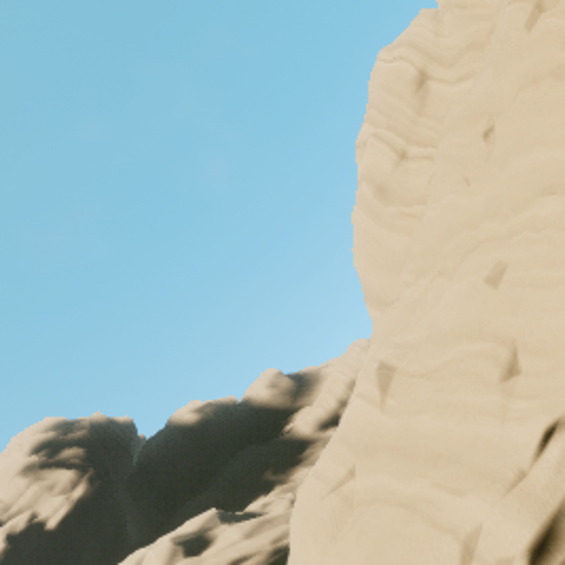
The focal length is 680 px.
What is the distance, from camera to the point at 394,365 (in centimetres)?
1529

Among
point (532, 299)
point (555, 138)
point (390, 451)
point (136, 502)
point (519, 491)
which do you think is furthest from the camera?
point (136, 502)

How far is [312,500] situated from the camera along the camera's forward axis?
1500 centimetres

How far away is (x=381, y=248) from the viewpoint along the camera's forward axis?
24.1m

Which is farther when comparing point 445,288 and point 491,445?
point 445,288

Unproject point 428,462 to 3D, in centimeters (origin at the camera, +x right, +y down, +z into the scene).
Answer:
(261, 294, 1222)

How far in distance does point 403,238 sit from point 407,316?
4006 millimetres

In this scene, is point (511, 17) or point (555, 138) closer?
point (555, 138)

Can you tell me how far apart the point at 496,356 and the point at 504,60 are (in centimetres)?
1012

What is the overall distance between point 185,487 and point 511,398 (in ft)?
261

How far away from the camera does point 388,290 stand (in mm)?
23858

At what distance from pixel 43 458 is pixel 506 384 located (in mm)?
81083

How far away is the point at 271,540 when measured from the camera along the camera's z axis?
58274 millimetres

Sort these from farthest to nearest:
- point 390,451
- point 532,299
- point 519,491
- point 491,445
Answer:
point 390,451, point 532,299, point 491,445, point 519,491

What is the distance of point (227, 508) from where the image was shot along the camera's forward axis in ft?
244

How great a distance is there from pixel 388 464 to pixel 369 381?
2363 millimetres

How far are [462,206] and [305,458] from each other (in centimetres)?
6667

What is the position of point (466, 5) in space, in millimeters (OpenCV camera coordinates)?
(6785, -10158, 22764)

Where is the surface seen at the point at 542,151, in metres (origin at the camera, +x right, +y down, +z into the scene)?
(6.18, -3.05, 14.98)

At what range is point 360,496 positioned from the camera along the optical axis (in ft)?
45.7

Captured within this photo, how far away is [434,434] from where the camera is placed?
12450 mm

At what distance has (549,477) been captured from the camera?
32.8 ft

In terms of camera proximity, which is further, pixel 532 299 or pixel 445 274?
pixel 445 274
